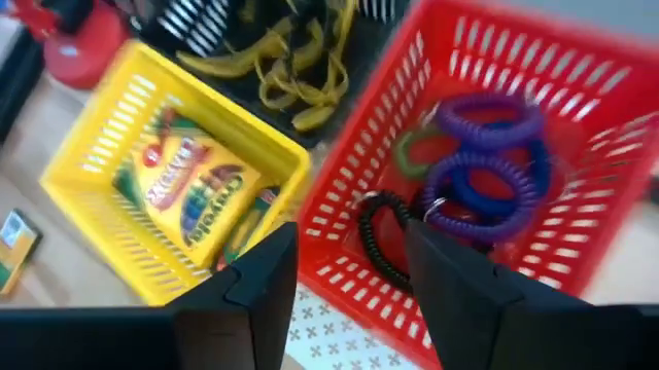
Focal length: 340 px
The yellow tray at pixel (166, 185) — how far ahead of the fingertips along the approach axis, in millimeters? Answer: 111 millimeters.
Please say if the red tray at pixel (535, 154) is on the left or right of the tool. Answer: Right.
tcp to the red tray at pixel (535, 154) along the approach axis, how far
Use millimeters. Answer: 69 millimeters.
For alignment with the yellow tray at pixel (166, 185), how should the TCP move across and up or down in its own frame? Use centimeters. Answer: 11.8 centimeters left, then 2.4 centimeters down.
